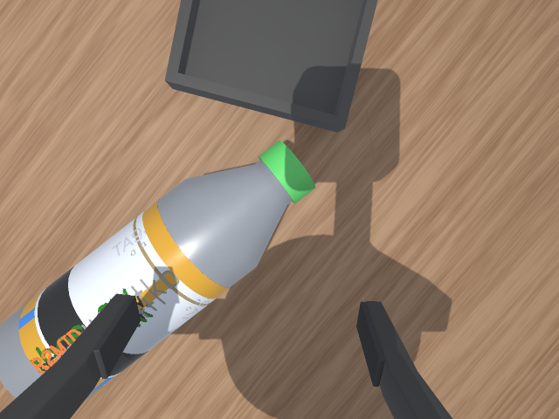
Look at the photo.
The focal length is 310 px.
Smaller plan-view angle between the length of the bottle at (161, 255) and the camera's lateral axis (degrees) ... 38
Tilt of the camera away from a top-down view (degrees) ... 8
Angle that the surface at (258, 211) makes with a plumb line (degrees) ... 60
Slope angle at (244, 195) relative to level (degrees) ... 29
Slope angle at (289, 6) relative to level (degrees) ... 0
